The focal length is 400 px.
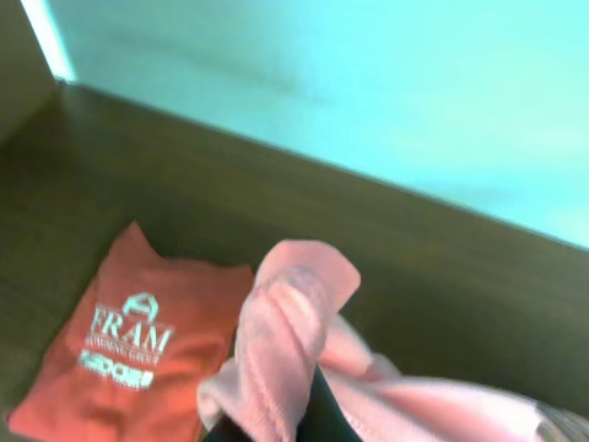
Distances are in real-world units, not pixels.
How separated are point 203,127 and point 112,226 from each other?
233 millimetres

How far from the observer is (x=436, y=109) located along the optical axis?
1.742 ft

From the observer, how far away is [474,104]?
0.510 meters

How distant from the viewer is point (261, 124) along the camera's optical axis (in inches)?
25.46

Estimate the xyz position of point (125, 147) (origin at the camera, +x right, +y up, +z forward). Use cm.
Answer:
(-27.1, 11.7, 63.4)

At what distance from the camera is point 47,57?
643 millimetres

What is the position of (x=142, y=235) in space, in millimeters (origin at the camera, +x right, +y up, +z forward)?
(-197, -18, 514)

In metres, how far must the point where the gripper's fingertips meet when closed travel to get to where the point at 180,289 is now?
0.399

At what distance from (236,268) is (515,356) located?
385 millimetres

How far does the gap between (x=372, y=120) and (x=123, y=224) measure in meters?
0.384

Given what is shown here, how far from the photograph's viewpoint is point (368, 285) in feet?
1.819

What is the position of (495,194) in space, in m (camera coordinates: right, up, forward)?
(0.307, 0.040, 0.614)

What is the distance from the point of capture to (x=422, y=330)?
528mm

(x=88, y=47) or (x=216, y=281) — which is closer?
(x=216, y=281)

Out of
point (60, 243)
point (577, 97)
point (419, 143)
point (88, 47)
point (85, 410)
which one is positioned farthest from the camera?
point (88, 47)

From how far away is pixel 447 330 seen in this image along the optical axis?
0.533m

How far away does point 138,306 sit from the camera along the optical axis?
45.0 centimetres

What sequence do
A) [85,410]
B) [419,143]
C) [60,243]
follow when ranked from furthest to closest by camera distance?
[419,143]
[60,243]
[85,410]

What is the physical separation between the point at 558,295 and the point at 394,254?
248mm

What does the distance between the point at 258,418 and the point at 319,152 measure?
2.016ft

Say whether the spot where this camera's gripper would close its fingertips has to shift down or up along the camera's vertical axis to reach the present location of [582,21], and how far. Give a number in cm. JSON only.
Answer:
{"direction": "up", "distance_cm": 23.5}

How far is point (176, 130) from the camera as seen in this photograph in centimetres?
66.8

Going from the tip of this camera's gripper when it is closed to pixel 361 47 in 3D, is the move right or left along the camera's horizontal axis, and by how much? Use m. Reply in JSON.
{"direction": "right", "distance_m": 0.086}

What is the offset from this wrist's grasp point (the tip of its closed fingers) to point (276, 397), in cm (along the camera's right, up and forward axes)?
(0.0, 0.4, -2.7)

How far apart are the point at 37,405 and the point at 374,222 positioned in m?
0.478

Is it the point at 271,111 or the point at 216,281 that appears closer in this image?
the point at 216,281

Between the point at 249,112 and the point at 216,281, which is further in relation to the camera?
the point at 249,112
